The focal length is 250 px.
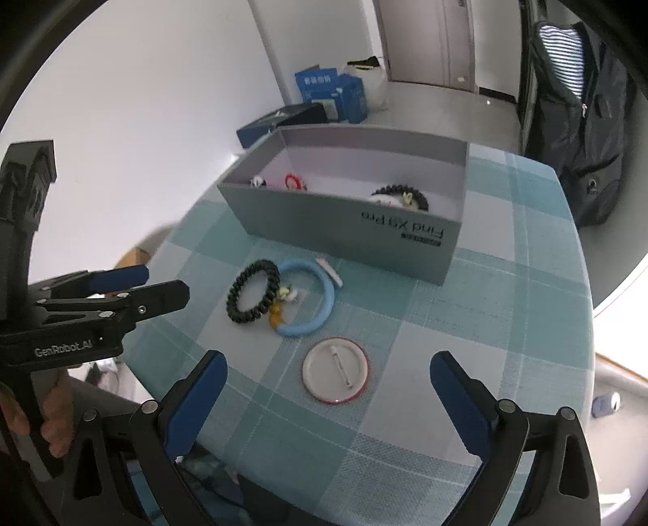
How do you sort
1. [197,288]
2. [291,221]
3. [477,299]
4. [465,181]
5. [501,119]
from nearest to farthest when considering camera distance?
[465,181]
[477,299]
[291,221]
[197,288]
[501,119]

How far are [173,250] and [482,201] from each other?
1.066 ft

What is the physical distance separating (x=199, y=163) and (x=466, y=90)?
219.1cm

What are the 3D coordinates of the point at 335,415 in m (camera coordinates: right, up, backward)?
(0.003, -0.079, -0.131)

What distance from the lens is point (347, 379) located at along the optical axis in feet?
0.46

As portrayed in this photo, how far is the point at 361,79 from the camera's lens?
3.481ft

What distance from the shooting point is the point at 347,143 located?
20.2 cm

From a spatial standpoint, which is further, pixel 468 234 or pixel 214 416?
pixel 468 234

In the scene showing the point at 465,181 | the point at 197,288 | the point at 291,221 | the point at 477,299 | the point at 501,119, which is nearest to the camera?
the point at 465,181

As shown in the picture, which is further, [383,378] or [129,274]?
[129,274]

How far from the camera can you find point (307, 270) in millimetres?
190

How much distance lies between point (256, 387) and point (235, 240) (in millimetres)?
142

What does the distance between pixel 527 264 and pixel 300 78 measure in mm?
1416

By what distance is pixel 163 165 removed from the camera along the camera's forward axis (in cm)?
71.8

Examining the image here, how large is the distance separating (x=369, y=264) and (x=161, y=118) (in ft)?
3.24

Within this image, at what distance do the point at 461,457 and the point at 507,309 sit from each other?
0.10 m

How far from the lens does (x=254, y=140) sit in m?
0.91

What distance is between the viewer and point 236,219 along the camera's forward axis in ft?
0.80

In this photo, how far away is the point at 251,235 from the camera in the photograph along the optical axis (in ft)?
0.74

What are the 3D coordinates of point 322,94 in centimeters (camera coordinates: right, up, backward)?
(-4.7, 99.1, -106.2)

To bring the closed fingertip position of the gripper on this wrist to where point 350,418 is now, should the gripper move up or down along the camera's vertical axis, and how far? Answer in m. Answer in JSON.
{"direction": "down", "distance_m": 0.043}

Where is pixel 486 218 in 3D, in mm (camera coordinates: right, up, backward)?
(134, 54, -181)

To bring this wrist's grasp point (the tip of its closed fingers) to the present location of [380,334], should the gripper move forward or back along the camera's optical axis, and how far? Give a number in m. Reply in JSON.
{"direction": "forward", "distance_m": 0.023}

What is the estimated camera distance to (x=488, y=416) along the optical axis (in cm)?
5.8

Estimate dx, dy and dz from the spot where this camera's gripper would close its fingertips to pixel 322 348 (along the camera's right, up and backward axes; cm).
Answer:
(-0.6, -0.6, -2.3)

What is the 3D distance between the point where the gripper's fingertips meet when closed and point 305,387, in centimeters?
3.7

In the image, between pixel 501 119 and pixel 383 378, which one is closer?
pixel 383 378
